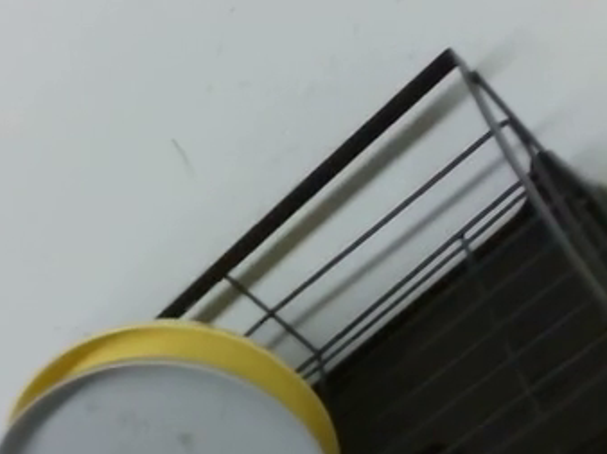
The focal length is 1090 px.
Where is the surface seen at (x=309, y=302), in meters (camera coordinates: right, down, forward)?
(0.004, 0.052, 0.746)

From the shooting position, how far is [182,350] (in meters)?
0.568

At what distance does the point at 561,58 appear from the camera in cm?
67.7

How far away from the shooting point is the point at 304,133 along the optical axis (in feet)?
2.286

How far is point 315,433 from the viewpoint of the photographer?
23.14 inches

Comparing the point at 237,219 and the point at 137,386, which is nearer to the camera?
the point at 137,386

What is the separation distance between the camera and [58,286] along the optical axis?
745 millimetres

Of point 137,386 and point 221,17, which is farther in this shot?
point 221,17

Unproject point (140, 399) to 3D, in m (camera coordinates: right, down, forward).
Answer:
(-0.088, 0.094, 0.584)

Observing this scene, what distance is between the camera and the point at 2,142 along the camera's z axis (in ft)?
2.269

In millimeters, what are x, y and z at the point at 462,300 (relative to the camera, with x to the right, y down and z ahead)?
(98, 46, 692)

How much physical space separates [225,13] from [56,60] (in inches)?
4.27

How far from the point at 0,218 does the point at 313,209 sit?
0.685 feet

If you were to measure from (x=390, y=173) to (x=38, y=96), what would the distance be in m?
0.229

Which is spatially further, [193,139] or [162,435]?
[193,139]

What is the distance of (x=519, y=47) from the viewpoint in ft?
2.207

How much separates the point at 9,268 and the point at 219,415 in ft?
0.737

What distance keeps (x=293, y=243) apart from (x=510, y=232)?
0.451 ft

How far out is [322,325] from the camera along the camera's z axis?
0.755 meters

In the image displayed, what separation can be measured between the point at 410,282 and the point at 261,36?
0.649 feet

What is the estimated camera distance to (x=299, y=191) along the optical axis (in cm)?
69.4
